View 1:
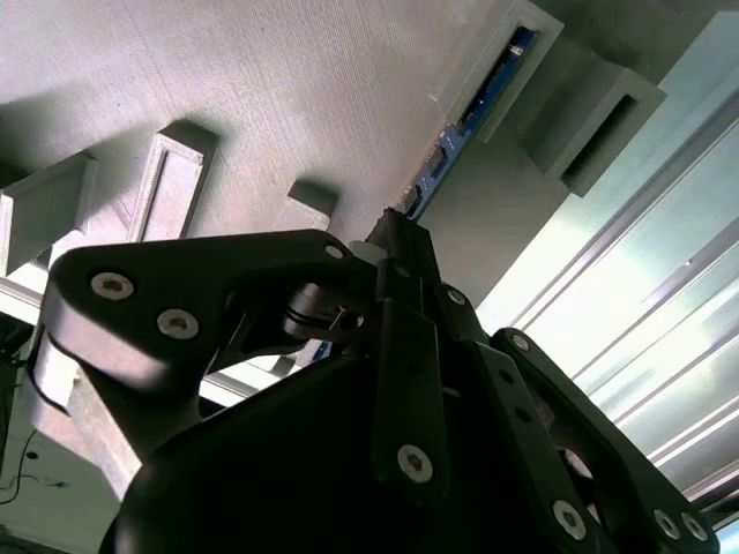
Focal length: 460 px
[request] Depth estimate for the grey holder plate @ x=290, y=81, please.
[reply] About 14.9 cm from the camera.
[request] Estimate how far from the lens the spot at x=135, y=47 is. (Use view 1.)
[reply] The depth is 14.6 cm.
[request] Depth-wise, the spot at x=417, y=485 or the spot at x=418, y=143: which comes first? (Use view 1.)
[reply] The spot at x=417, y=485, it seems.
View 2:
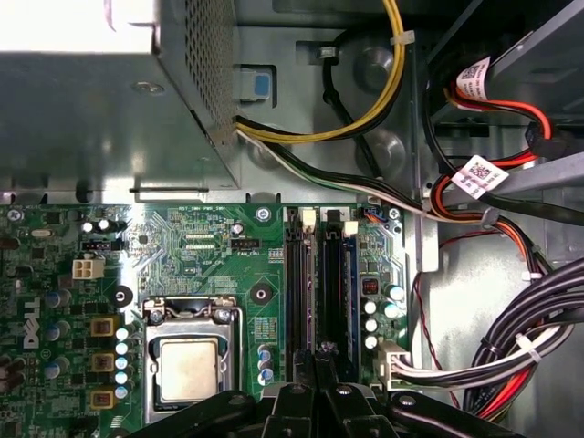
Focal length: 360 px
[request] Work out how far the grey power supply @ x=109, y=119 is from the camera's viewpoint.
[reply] Looks like 8.9 cm.
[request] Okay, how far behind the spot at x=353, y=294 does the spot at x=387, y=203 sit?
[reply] It's 2.7 cm farther away.
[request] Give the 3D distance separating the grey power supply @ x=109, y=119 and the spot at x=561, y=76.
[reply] ~17.4 cm
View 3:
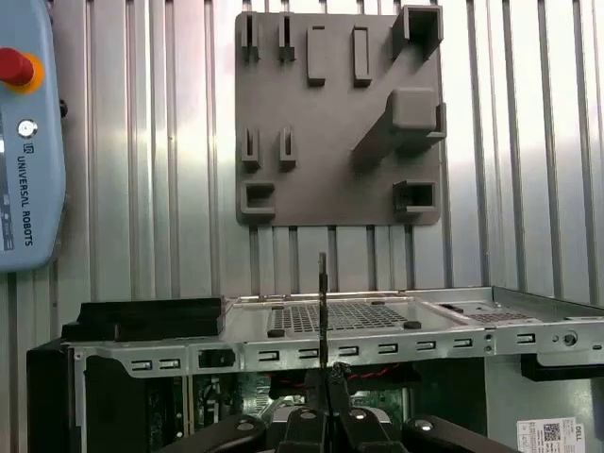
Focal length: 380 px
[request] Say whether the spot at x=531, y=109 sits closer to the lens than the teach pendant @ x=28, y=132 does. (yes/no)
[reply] no
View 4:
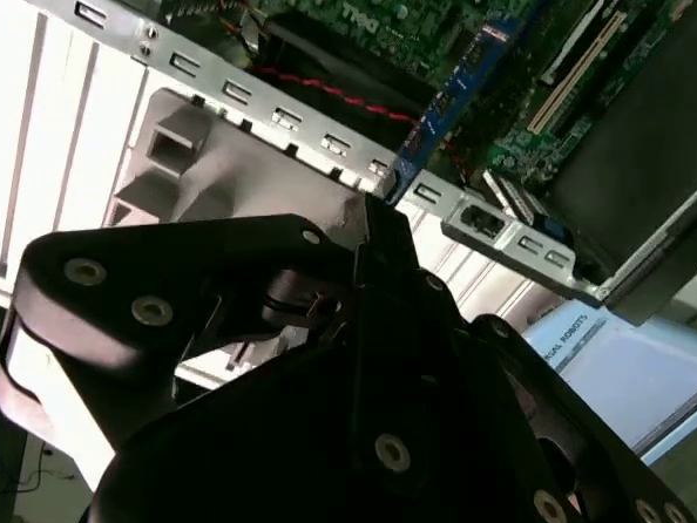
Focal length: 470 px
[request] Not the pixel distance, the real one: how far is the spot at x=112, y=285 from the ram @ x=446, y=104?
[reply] That's roughly 12.1 cm.
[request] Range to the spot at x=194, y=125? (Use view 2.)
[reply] Looks like 9.5 cm.
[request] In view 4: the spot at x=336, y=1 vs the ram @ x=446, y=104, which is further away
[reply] Probably the spot at x=336, y=1.
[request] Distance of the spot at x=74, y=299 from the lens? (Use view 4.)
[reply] Roughly 7.0 cm from the viewpoint.
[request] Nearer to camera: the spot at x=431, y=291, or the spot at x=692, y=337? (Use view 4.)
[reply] The spot at x=431, y=291 is in front.
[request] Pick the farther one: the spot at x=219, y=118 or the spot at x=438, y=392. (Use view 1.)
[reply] the spot at x=219, y=118
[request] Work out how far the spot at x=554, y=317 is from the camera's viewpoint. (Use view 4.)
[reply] The depth is 38.4 cm.
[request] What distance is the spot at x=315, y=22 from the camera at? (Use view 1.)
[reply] It's about 14.0 cm away.
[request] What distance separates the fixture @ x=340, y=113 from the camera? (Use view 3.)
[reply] Its depth is about 37.5 cm.
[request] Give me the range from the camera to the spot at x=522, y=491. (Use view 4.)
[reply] That's 6.8 cm.
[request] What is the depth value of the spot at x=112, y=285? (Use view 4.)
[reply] Roughly 7.6 cm.
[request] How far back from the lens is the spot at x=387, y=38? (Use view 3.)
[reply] Close to 37.9 cm.
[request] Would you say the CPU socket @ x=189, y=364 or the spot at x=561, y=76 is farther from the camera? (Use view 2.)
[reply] It would be the CPU socket @ x=189, y=364.
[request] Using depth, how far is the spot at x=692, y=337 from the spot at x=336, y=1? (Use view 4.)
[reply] Approximately 40.9 cm.
